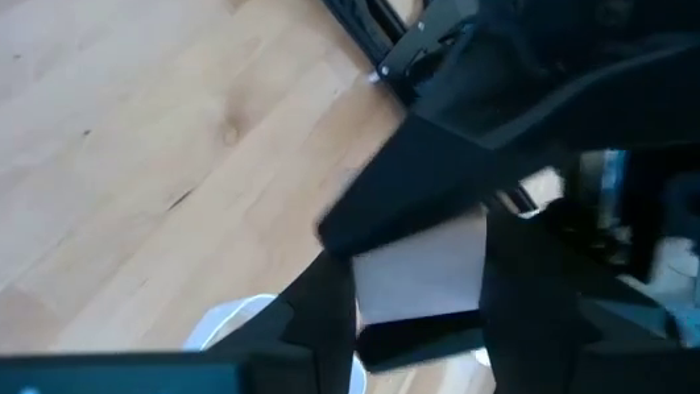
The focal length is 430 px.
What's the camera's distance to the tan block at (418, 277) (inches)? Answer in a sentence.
The tan block at (418, 277) has a depth from the camera of 3.8 in.
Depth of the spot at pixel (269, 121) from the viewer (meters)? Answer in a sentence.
The depth of the spot at pixel (269, 121) is 0.443 m.
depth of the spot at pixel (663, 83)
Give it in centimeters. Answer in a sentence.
The camera sees the spot at pixel (663, 83) at a depth of 7.6 cm.
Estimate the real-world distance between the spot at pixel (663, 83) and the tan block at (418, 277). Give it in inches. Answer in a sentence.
The 3D distance between the spot at pixel (663, 83) and the tan block at (418, 277) comes to 2.4 in.
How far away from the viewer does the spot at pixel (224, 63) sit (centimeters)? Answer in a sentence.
In camera coordinates, the spot at pixel (224, 63) has a depth of 42.4 cm.
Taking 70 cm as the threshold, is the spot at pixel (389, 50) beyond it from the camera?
no
